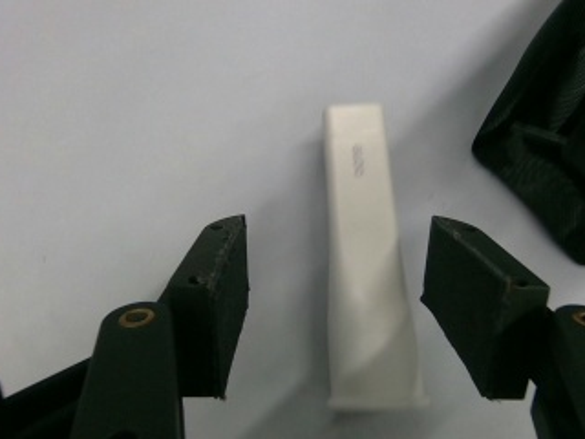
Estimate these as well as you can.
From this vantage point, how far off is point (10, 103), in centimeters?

~16.2 centimeters

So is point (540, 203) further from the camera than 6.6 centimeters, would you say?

yes

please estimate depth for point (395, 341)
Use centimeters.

~10.0 centimeters

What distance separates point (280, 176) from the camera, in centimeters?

~14.3 centimeters

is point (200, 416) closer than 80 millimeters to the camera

no

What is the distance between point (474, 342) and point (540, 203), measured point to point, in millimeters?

~69 millimeters

